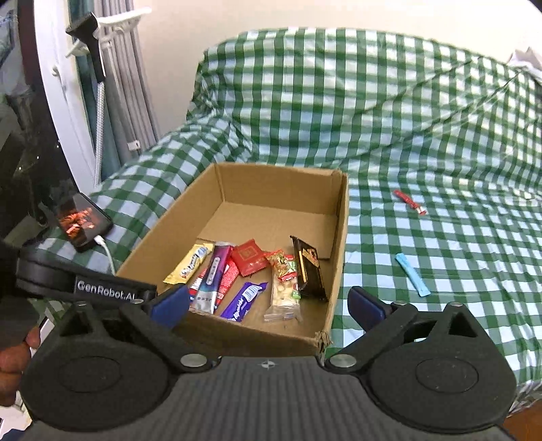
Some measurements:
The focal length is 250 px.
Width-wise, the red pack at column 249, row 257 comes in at 2 in.
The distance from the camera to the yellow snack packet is 16 in.
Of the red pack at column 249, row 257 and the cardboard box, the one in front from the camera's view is the red pack.
